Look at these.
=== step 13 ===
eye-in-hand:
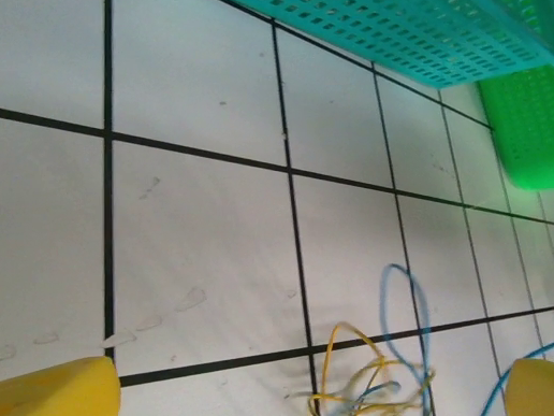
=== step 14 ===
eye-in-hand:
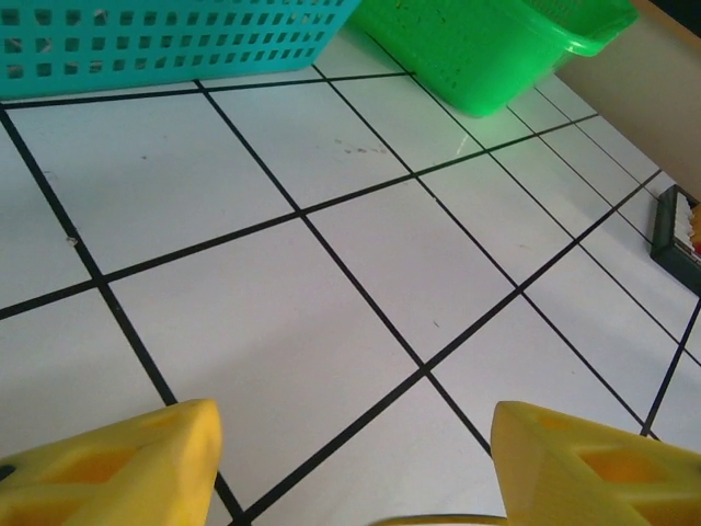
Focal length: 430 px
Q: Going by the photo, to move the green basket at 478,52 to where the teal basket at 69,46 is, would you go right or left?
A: left
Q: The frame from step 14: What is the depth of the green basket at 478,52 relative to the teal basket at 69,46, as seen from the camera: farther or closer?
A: farther
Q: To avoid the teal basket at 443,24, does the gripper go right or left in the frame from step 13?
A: left
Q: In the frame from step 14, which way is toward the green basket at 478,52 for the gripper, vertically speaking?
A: up
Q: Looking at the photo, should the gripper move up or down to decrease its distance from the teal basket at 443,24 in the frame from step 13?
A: up
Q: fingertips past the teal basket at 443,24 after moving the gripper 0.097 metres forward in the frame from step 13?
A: Nope
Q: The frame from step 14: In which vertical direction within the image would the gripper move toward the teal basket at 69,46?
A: up
